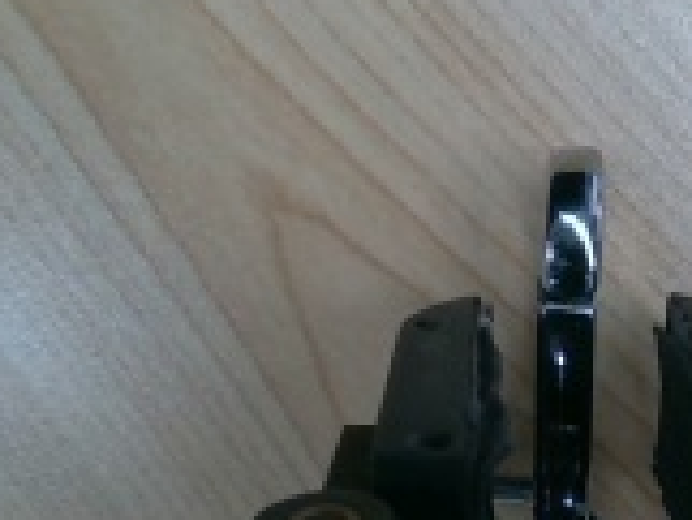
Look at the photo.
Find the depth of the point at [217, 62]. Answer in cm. Looking through the camera, the point at [217, 62] is about 12.3 cm away.
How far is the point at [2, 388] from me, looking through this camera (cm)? Looking through the camera, the point at [2, 388] is about 12.7 cm away.
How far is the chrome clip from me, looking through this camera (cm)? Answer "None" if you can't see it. Measured from the camera, the chrome clip is 8.7 cm away.
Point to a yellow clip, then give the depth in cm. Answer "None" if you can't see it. None
